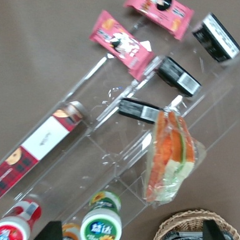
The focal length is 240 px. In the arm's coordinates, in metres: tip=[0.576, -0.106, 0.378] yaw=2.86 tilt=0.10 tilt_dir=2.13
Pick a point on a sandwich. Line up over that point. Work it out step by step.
Sandwich: pixel (171, 155)
Going straight down, the gripper lands at: (133, 130)
Error right in the image ≈ 0.046 m
Error up in the image ≈ 0.006 m, ignoring height (the point only appears below the landing spot because of the viewpoint)
Image right, in the arm's axes = (cos(yaw), sin(yaw)) = (cos(2.86), sin(2.86)) = (-0.961, 0.278)
Image up, in the arm's axes = (-sin(yaw), cos(yaw)) = (-0.278, -0.961)
Move = error right × image right + error up × image up = 0.046 × (-0.961, 0.278) + 0.006 × (-0.278, -0.961) = (-0.046, 0.007) m
Target = tip + move = (0.576, -0.106) + (-0.046, 0.007) = (0.530, -0.099) m
Length of the move = √((-0.046)² + 0.007²) = 0.047 m
Lined up before the move (within 0.02 m)? 0.047 ≥ 0.02, so no
